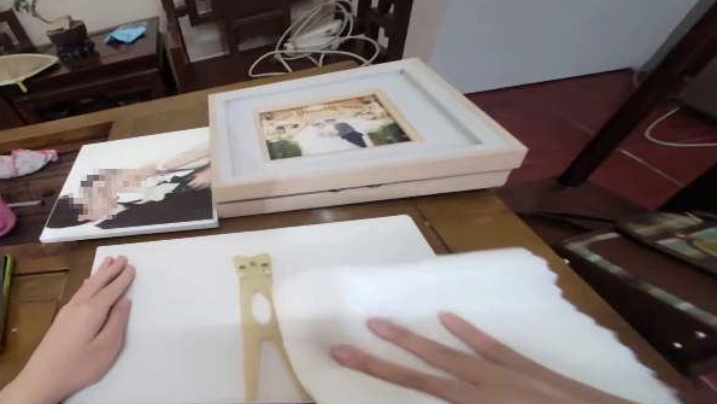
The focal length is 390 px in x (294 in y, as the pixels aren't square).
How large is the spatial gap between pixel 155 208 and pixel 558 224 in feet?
2.485

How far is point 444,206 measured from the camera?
447mm

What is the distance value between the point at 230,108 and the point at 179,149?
0.302ft

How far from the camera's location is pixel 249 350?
26.5cm

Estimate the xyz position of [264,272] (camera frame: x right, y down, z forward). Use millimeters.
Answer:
(-71, 78, 328)

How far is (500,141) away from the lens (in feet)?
1.431

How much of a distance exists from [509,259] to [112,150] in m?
0.471

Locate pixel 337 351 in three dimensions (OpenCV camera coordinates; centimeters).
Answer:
(-0.9, 12.7, 25.9)

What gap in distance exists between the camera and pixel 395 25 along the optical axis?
1117 mm

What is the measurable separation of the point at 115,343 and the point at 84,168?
0.339m

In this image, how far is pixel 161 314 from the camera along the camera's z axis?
277 millimetres

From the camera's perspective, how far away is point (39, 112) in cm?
94.7

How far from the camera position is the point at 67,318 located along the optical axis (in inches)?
8.91

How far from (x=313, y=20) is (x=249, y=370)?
1471 millimetres

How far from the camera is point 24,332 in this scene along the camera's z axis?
10.17 inches

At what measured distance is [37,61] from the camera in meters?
0.928

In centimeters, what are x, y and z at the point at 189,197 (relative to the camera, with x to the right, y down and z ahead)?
(-17.2, -1.3, 40.8)
